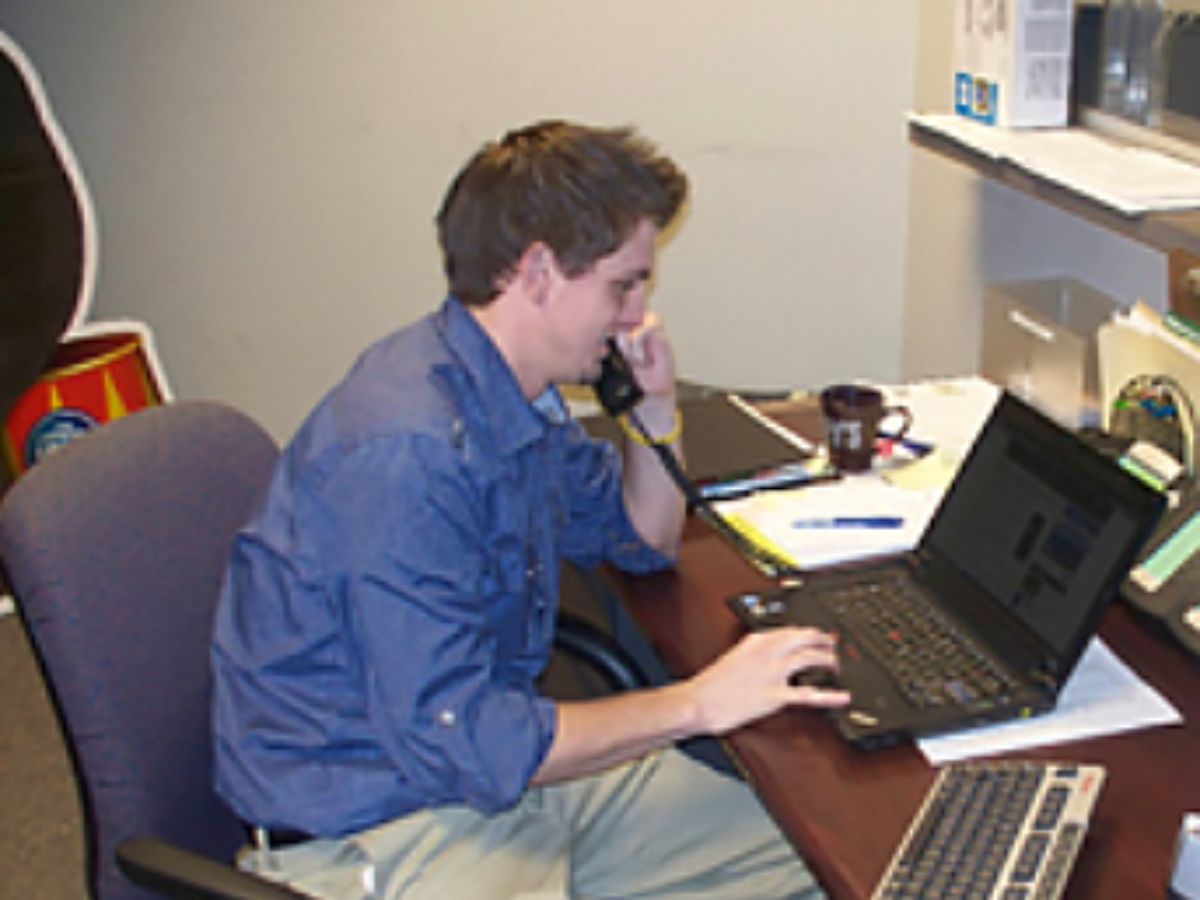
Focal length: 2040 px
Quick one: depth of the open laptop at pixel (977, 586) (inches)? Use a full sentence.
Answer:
The open laptop at pixel (977, 586) is at a depth of 92.7 inches.
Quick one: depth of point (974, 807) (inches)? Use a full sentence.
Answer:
Point (974, 807) is at a depth of 78.4 inches.
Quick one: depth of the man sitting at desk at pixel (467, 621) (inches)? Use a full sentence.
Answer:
The man sitting at desk at pixel (467, 621) is at a depth of 84.9 inches.
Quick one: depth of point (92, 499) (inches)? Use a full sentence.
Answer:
Point (92, 499) is at a depth of 86.2 inches.
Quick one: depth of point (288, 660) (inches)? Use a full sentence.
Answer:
Point (288, 660) is at a depth of 86.1 inches.
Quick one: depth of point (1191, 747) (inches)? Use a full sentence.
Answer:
Point (1191, 747) is at a depth of 85.4 inches.
